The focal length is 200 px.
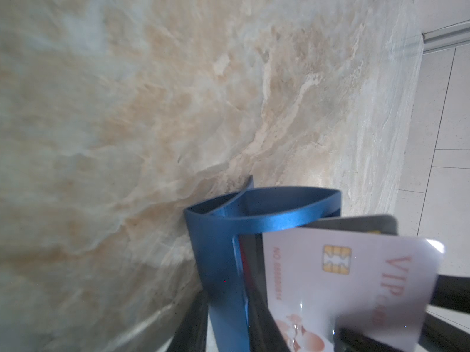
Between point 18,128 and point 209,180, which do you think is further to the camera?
point 209,180

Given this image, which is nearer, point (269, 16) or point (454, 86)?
point (269, 16)

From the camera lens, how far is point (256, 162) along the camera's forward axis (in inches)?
4.26

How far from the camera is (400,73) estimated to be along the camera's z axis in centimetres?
32.6

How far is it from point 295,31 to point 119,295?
0.489 feet

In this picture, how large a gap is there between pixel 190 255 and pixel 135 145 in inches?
1.87

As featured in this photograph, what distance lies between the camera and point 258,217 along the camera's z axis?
0.068 meters

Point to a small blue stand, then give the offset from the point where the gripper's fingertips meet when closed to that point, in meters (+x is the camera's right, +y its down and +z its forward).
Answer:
(222,243), offset (0.000, -0.032, -0.019)

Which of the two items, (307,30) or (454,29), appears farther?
(454,29)

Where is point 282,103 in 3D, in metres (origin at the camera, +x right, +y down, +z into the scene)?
(0.027, -0.039, 0.119)

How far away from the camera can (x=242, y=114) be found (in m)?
0.097

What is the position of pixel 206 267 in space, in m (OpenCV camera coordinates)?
(-0.013, 0.037, 0.082)

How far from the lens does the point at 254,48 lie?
3.84 inches

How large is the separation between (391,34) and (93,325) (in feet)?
1.234

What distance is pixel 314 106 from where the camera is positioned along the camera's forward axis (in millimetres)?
147

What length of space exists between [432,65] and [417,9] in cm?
25.4

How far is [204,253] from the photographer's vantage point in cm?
7.9

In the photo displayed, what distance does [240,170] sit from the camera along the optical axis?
10.0 cm
